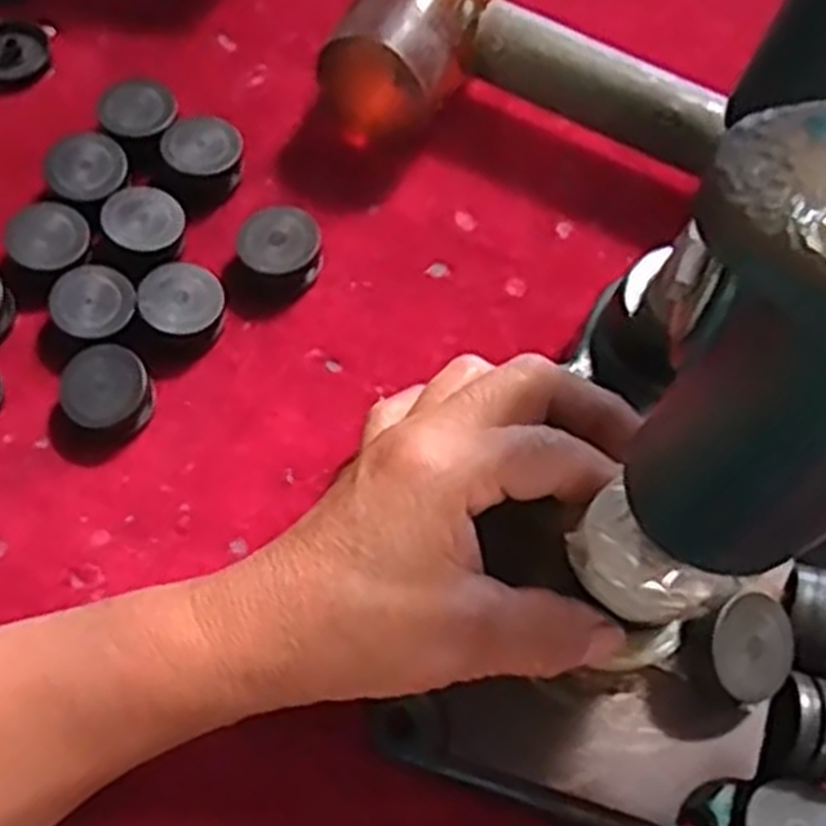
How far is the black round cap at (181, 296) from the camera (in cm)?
37.5
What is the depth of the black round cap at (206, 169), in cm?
39.7
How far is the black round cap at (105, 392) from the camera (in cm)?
36.3
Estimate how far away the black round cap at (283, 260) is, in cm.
38.2
